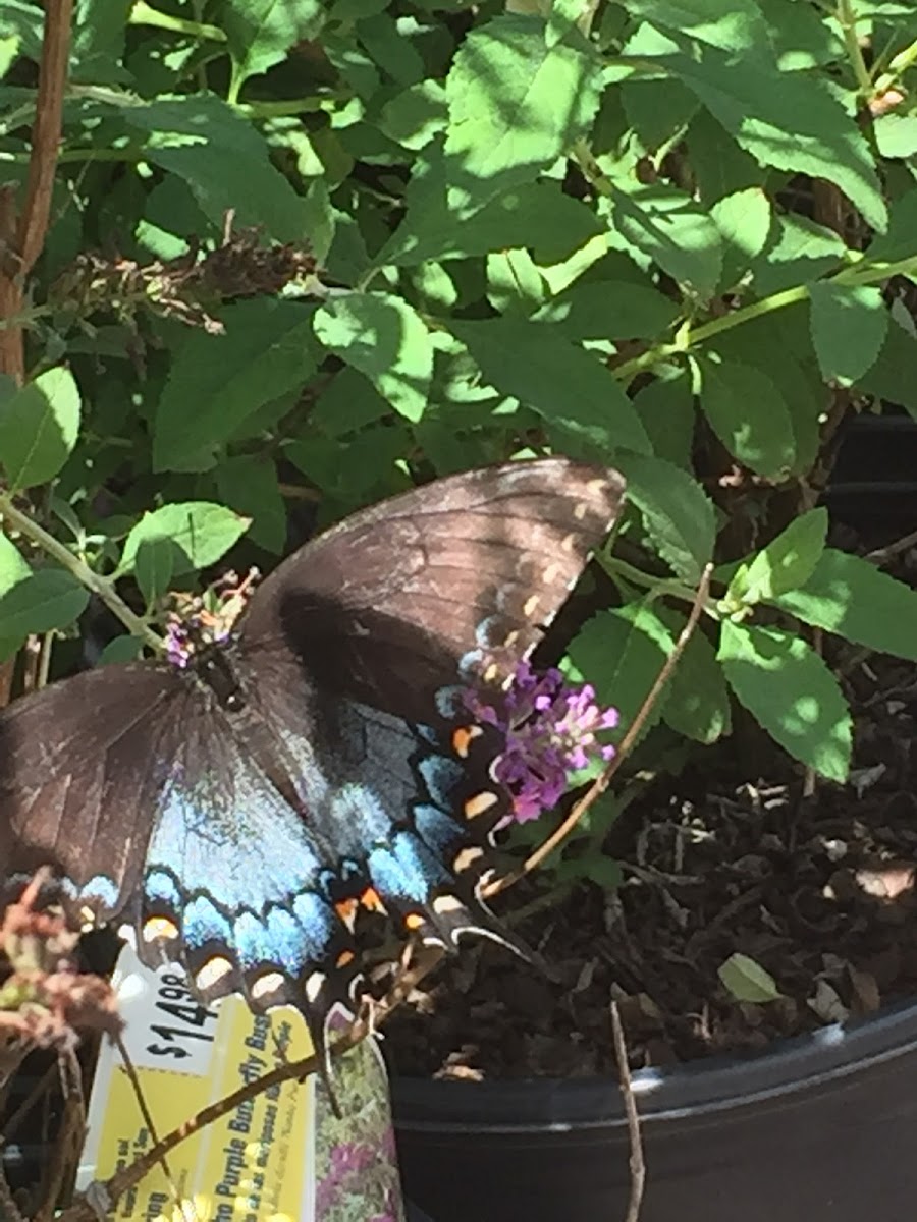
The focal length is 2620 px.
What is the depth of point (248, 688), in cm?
43.1
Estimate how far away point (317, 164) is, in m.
0.491
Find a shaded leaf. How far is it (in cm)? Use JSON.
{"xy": [789, 696], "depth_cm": 46.5}
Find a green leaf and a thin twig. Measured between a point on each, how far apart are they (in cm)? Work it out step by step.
Green leaf: pixel (777, 115), depth ≈ 40.2 cm
Thin twig: pixel (618, 756), depth ≈ 40.2 cm
Offset across the image ≈ 10.1 cm
Depth offset = 40.2 - 40.2 = 0.0 cm
Distance = √(offset across the image² + depth offset²) = √(10.1² + 0.0²) = 10.1 cm
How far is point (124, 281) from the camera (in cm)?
38.8
